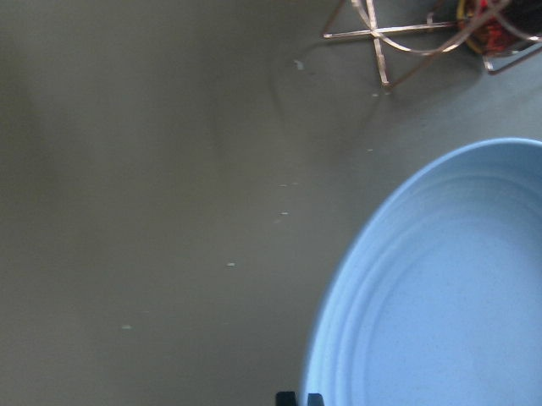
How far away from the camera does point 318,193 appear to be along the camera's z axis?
27.8 centimetres

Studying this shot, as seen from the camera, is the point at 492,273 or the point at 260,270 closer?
the point at 492,273

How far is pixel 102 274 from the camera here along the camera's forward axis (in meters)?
0.247

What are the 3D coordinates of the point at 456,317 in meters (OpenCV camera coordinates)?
(0.092, 0.056, 0.195)

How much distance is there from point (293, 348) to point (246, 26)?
22.5cm

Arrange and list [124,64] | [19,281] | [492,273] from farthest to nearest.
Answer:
[124,64], [19,281], [492,273]

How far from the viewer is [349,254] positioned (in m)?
0.157

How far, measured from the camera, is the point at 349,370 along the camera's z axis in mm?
170

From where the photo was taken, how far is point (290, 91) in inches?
11.02

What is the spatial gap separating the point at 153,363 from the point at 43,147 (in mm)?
153

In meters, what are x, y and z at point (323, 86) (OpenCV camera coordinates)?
(0.038, -0.086, 0.284)

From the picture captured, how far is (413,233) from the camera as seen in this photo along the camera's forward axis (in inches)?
7.29

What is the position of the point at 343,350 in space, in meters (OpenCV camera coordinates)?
(0.031, 0.062, 0.168)

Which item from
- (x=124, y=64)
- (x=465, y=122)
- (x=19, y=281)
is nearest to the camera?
(x=19, y=281)

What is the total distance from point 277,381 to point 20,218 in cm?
19.3

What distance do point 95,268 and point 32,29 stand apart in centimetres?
16.0

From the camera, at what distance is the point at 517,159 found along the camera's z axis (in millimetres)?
196

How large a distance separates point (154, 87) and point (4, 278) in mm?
151

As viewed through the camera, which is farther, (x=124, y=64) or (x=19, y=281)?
(x=124, y=64)

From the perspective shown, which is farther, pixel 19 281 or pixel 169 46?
pixel 169 46

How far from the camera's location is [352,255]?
15.9cm

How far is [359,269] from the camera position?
0.167m

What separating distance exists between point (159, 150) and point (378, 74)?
168 mm
